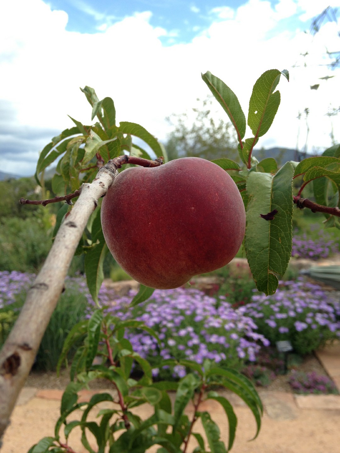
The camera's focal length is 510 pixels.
What's the camera's distance to the peach?
Answer: About 10.5 in
Which is at less depth: point (161, 271) or point (80, 218)?
Answer: Point (80, 218)
If I'm looking through this camera, how far away is the green leaf seen at (269, 231)?
Answer: About 10.8 in
What is the distance between the camera and point (15, 369)?
Answer: About 8.1 in
How far back from the lens is point (23, 344)?
Answer: About 8.2 in
Please compute the straight-line distance between the peach seen at (173, 221) and the green leaf seen at (269, 231).
Answer: About 2.1 in
So how far is point (80, 218) from point (161, 271)?
Answer: About 2.7 in
